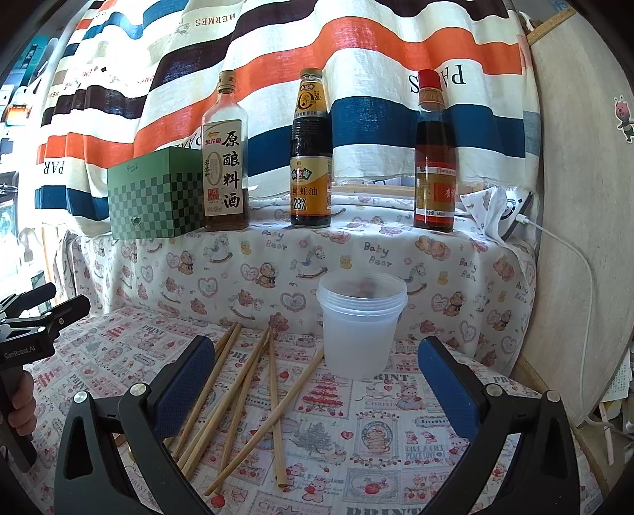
<question>If the photo were flipped upside down, which of the translucent plastic cup near [361, 306] or the red-capped bottle near [434, 154] would end up nearer the top edge?</question>
<answer>the translucent plastic cup</answer>
<question>Suppose the wrist-camera picture is spun 180 degrees. Of the red-capped bottle near [434, 154] or the translucent plastic cup near [361, 306], which ends up closer to the image's top?</question>
<answer>the translucent plastic cup</answer>
